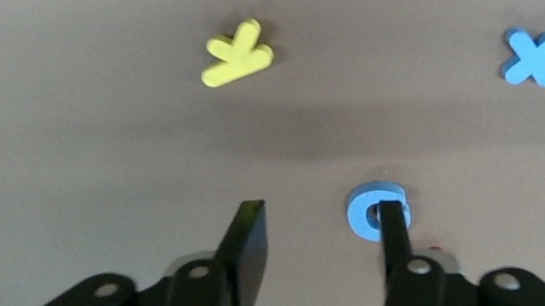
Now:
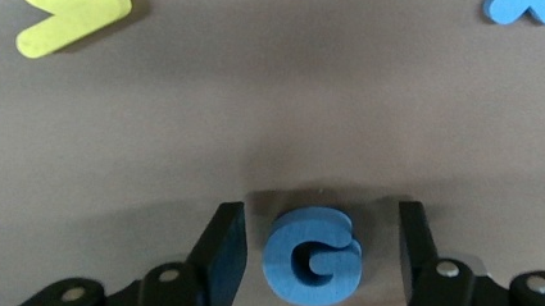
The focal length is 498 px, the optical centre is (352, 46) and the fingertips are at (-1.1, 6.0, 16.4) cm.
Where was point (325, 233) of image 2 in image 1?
[389, 198]
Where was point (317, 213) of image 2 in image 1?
[384, 186]
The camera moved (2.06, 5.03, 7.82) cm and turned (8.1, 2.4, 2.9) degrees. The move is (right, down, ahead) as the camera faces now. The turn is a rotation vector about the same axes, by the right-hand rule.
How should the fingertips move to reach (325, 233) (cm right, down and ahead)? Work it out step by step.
In image 1: (389, 198)
Lens distortion: small
Corrected for the turn = (389, 198) rotated by (-8.1, -2.4, -2.9) degrees = (379, 277)
Parallax in x = 379 − 325 = 54 px
Pixels from centre = 379 − 352 = 27 px
Depth = (focal length × move right − pixels from centre × move ahead) / parallax = (498 × 2.06 − 27 × 7.82) / 54 = (1025.88 − 211.14) / 54 = 814.74 / 54 = 15.1 cm
Right of the camera = (x − centre x) × depth / focal length = (325 − 352) × 15.1 / 498 = -0.8 cm
Down from the camera = (y − centre y) × depth / focal length = (233 − 46) × 15.1 / 498 = 5.7 cm
Offset = (right, down, depth) − fingertips = (-0.8, 5.7, 15.1) − (-1.1, 6.0, 16.4) = (0.3, -0.3, -1.3) cm
Between the fingers? yes
